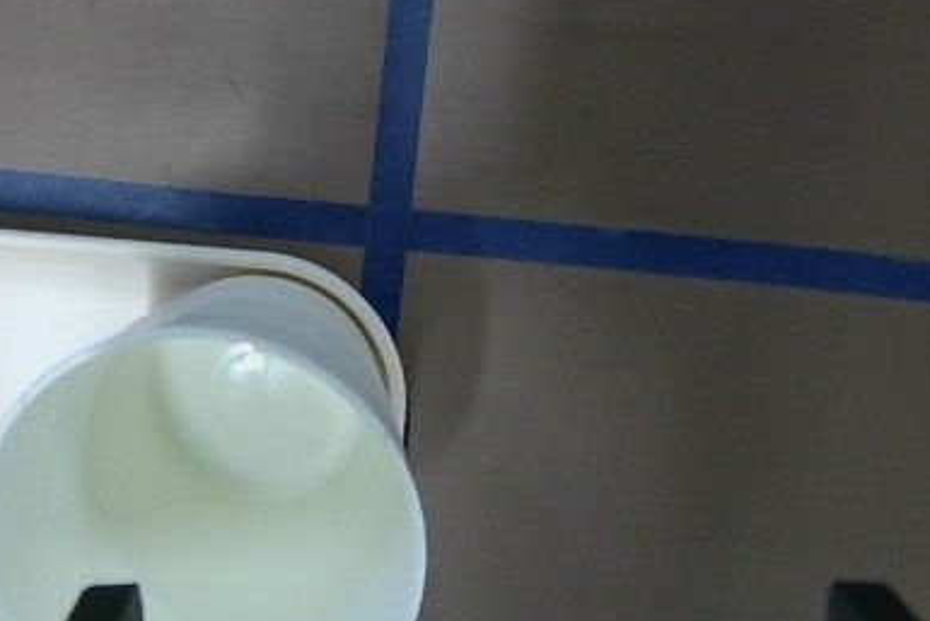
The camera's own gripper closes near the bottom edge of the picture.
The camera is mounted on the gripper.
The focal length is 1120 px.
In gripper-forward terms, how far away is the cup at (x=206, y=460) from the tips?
~0.110 m.

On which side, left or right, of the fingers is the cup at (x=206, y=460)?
Left.

